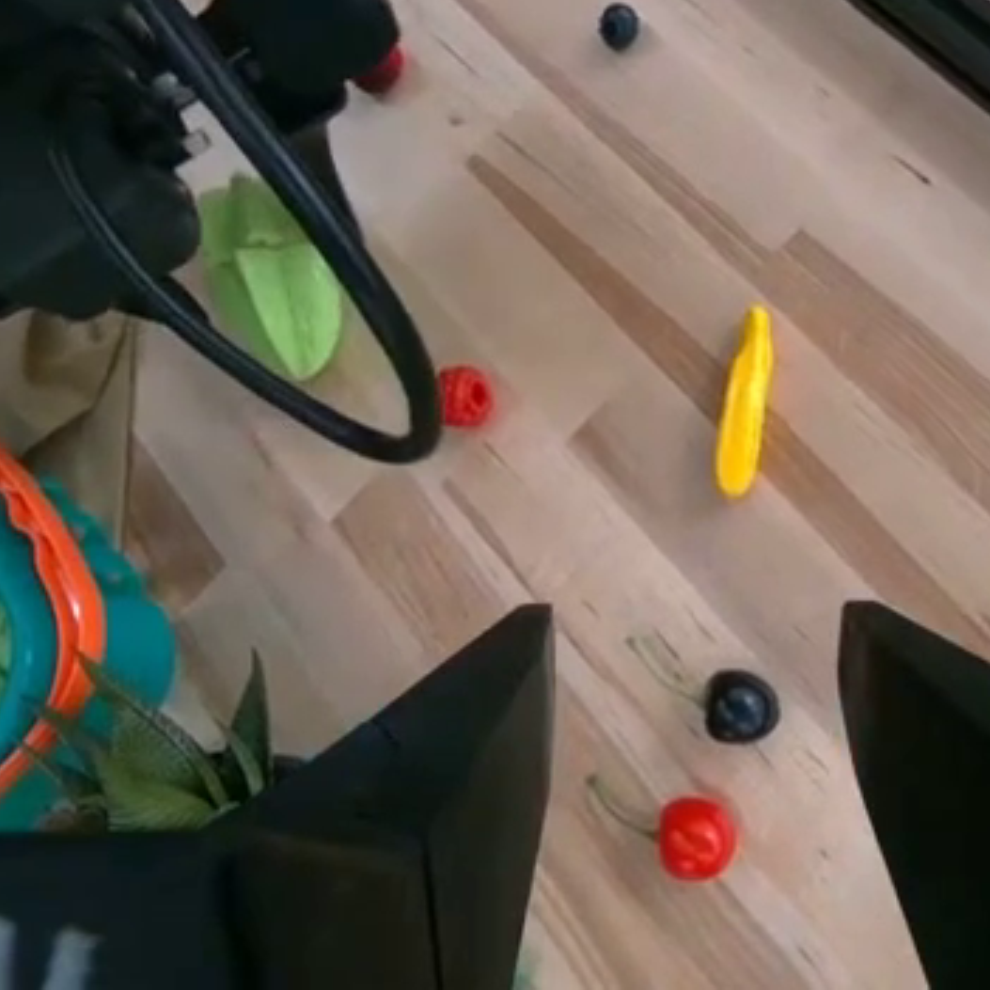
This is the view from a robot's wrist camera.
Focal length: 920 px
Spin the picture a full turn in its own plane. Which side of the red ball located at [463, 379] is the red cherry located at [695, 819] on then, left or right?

Right

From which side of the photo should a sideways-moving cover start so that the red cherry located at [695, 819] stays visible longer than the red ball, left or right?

Left

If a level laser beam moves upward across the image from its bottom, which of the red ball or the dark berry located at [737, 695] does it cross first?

The dark berry

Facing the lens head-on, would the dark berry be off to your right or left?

Left

